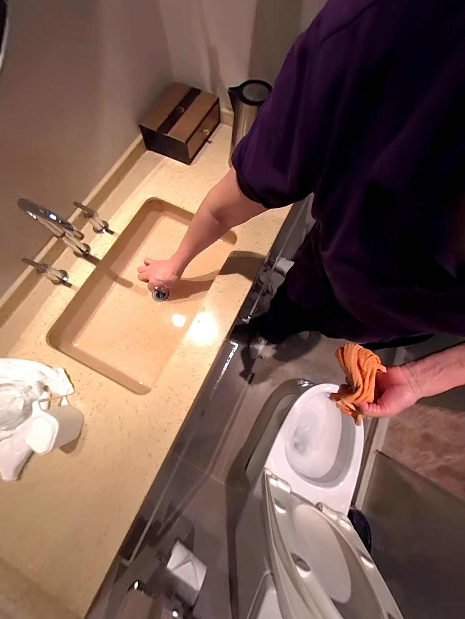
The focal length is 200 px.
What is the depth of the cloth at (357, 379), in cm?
40.9
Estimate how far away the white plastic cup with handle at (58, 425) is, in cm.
46.6
